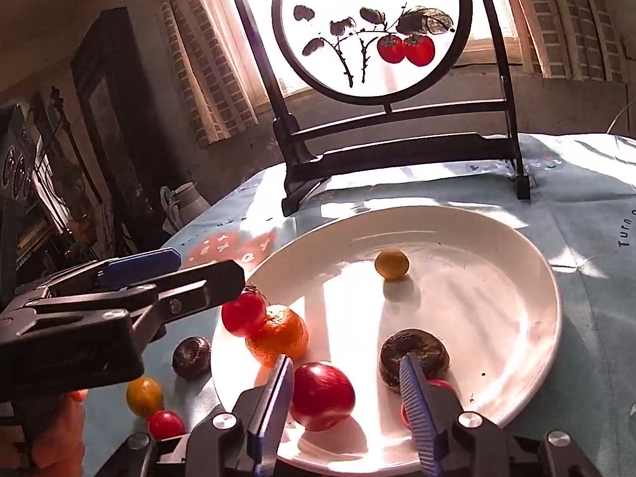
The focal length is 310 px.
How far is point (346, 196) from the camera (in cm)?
44.3
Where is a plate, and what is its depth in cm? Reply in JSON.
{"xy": [477, 286], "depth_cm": 22.8}
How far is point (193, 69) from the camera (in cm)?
85.7
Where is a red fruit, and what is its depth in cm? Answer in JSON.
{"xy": [323, 397], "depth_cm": 13.4}
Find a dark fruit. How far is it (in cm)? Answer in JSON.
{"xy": [193, 354], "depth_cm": 24.7}
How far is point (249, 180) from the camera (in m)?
0.698
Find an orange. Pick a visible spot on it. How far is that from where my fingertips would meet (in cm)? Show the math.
Where the fingertips would meet: pixel (352, 369), depth ≈ 12.9 cm
Orange: pixel (284, 334), depth ≈ 20.2 cm
Forward = object depth − fingertip depth = 20.2 − 12.9 = 7.3 cm
Right of the fingertips ≈ -4.5 cm
Down from the fingertips ≈ -0.4 cm
Distance = √(forward² + right² + down²) = √(7.3² + (-4.5)² + (-0.4)²) = 8.6 cm
